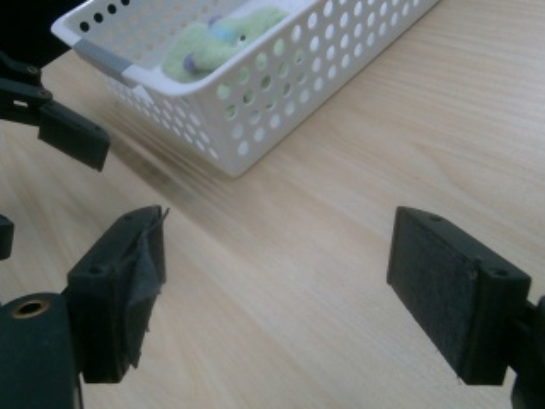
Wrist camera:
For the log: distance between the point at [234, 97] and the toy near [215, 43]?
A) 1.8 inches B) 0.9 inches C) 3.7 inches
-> C) 3.7 inches
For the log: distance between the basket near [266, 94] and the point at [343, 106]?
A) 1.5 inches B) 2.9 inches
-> B) 2.9 inches
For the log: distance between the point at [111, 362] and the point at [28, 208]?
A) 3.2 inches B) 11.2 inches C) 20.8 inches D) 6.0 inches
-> B) 11.2 inches
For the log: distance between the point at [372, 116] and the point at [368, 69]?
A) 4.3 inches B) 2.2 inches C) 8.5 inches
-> B) 2.2 inches
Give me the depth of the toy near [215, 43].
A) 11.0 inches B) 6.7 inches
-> A) 11.0 inches
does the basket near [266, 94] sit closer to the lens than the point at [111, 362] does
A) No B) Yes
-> A) No
